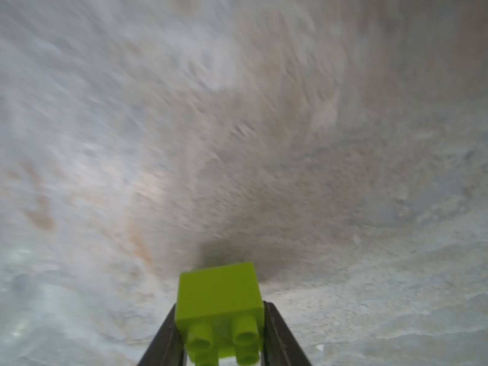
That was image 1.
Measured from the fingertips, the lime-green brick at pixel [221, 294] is 0.023 m away.
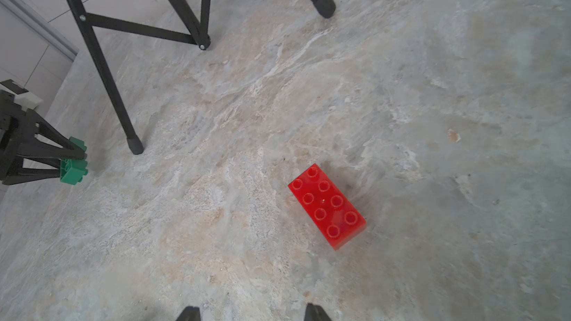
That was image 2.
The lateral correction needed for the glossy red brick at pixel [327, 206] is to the right.
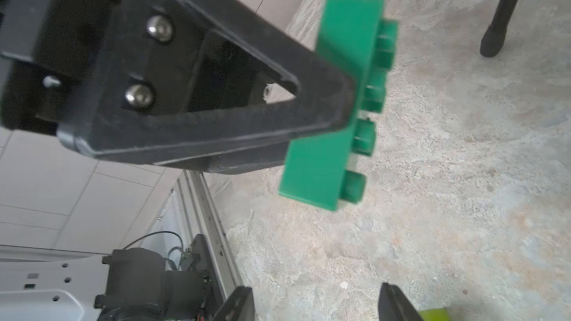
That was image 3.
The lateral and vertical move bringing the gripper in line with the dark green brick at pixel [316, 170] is 0.000 m right and 0.044 m up.
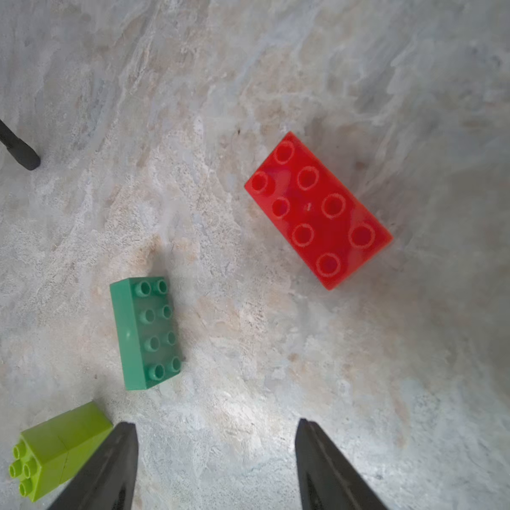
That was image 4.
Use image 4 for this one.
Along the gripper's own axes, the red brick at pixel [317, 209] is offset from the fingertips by 0.044 m right, 0.053 m up and 0.062 m forward.
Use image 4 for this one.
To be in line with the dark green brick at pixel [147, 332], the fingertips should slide 0.043 m left.
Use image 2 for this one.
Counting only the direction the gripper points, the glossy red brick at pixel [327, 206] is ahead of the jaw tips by 0.101 m.
